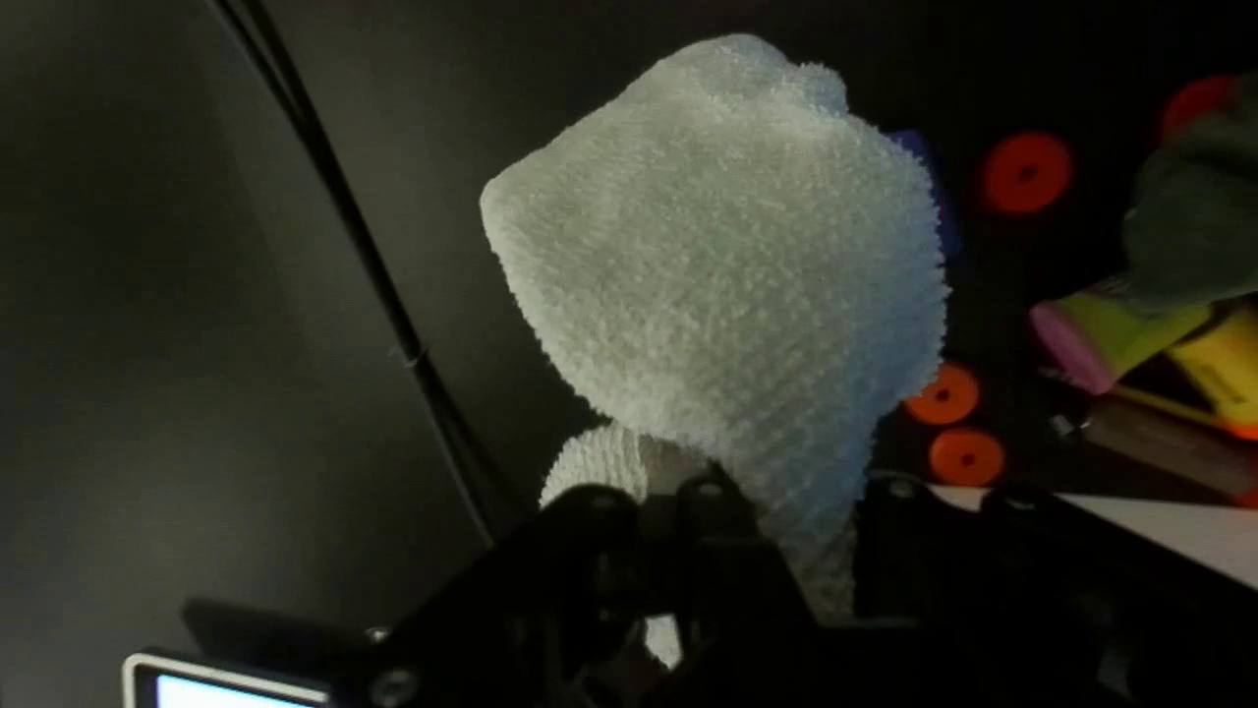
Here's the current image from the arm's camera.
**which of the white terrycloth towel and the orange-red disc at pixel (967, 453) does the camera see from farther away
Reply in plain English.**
The orange-red disc is further.

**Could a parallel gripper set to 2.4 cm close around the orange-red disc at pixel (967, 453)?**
No

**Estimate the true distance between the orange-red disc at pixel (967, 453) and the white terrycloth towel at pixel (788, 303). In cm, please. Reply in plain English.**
Around 31.6 cm, point to point.

